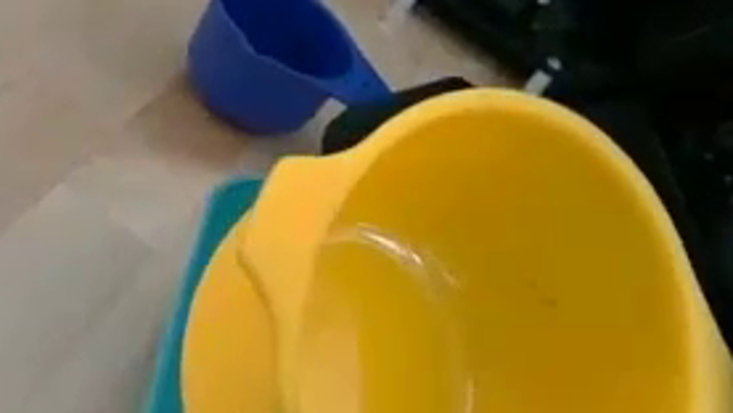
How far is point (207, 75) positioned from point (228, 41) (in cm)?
1.9

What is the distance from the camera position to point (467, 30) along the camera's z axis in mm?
560

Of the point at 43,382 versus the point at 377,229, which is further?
the point at 43,382

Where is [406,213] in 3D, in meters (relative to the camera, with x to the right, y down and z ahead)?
(0.006, 0.001, 0.148)

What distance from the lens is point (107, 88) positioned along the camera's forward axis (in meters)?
0.351

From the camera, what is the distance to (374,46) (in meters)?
0.490

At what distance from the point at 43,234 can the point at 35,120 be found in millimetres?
57

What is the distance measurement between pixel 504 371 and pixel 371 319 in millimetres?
26

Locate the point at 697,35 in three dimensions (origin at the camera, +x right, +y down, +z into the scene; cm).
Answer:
(5.9, -3.0, 17.4)

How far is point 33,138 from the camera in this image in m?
0.311

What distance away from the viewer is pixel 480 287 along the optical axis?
155 millimetres

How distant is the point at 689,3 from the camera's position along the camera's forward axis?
0.176m

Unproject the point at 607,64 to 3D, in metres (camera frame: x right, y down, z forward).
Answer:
(0.046, -0.027, 0.182)

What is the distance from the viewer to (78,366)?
25.6 centimetres

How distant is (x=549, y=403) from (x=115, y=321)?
16.8cm

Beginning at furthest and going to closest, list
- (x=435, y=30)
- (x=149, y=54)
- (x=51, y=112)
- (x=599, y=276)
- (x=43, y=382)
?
1. (x=435, y=30)
2. (x=149, y=54)
3. (x=51, y=112)
4. (x=43, y=382)
5. (x=599, y=276)

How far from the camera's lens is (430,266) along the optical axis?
154mm

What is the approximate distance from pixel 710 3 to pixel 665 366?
70 millimetres

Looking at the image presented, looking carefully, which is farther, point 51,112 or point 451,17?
point 451,17

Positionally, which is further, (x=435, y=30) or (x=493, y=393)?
(x=435, y=30)

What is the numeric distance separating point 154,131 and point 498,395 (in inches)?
9.12

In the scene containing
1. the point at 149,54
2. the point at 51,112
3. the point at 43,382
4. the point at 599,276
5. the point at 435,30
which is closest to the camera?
the point at 599,276

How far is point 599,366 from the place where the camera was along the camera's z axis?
0.150 meters
